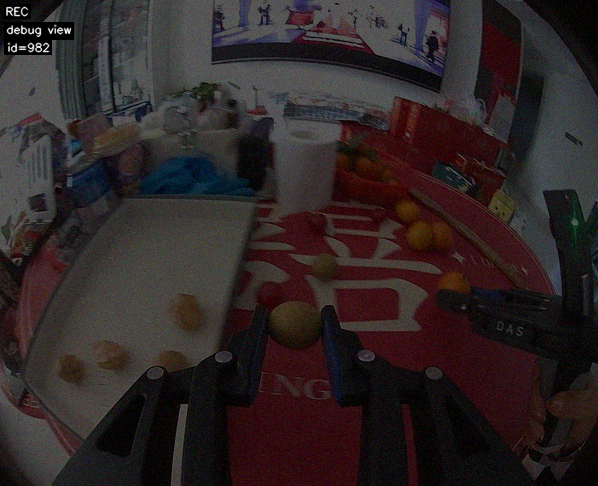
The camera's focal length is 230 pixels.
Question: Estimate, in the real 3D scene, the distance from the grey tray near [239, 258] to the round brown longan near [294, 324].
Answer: 11.2 centimeters.

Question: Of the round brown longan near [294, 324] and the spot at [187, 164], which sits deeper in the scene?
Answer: The spot at [187, 164].

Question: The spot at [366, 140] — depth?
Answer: 126.0 centimeters.

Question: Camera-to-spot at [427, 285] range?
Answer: 23.1 centimeters.

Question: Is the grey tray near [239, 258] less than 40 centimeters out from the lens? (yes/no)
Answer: Yes.

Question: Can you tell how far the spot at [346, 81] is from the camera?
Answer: 142.2 centimeters.

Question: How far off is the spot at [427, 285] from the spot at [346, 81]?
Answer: 187.8 centimeters.

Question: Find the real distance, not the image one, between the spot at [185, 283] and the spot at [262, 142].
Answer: 21.0 centimeters.

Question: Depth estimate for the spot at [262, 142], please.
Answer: 29.0 centimeters.

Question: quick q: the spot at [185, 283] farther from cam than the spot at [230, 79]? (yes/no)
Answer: No.

